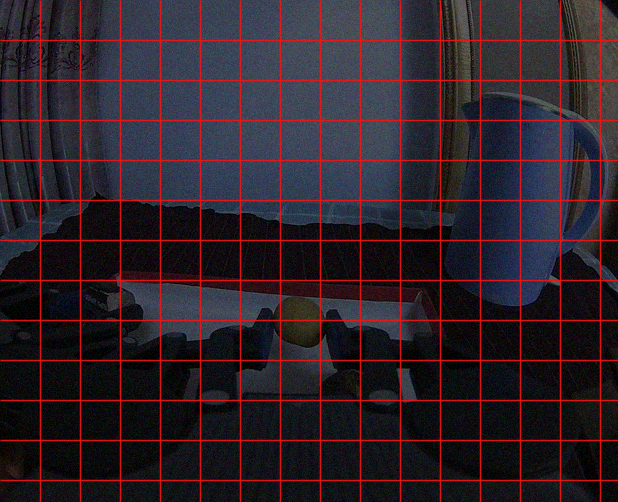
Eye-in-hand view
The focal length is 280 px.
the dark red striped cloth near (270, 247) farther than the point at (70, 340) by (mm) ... 300
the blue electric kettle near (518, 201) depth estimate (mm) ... 237
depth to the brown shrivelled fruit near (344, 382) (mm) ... 163
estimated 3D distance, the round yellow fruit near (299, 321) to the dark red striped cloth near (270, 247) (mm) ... 275
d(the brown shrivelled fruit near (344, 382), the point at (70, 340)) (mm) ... 157
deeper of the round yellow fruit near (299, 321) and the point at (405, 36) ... point at (405, 36)
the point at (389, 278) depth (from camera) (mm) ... 330
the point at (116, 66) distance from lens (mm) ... 787
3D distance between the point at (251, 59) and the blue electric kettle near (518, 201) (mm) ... 754
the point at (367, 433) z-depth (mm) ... 45
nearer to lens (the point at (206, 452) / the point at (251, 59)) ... point at (206, 452)
